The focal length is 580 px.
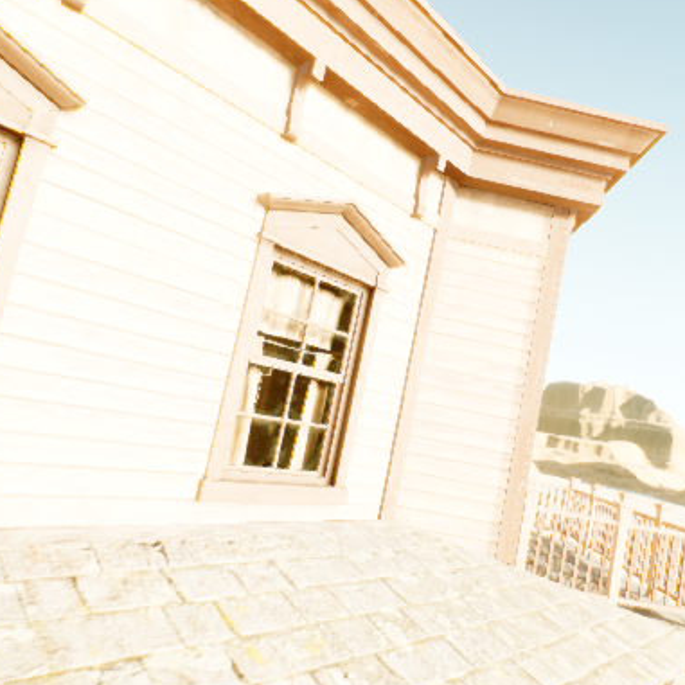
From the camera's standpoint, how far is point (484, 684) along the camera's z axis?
314 cm

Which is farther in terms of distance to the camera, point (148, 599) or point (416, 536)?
point (416, 536)

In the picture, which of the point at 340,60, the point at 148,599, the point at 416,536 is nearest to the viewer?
the point at 148,599

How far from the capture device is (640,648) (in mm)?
4196

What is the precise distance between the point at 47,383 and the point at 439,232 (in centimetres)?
341

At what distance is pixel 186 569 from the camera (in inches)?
134

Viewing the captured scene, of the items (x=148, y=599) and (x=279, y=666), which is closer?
(x=279, y=666)

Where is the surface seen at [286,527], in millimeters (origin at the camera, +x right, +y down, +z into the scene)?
(-373, 1370, 4317)

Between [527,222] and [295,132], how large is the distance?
8.06 feet

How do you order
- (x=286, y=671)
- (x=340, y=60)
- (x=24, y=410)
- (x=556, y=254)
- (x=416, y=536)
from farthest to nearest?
(x=556, y=254) → (x=416, y=536) → (x=340, y=60) → (x=24, y=410) → (x=286, y=671)

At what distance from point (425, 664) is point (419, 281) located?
319 cm

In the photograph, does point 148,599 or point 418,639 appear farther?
point 418,639

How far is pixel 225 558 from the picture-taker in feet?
11.9

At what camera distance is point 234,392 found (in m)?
4.07

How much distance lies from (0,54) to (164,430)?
6.97ft

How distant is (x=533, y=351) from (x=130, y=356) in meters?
3.43

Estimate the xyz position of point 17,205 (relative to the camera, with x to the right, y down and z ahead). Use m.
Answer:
(-1.60, -0.68, 3.25)

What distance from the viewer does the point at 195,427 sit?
393 centimetres

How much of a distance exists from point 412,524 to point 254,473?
65.9 inches

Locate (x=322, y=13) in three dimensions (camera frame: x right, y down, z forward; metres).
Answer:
(-0.09, -2.26, 4.12)

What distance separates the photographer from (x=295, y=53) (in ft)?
13.7

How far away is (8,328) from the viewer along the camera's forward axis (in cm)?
327

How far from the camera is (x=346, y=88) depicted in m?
4.43
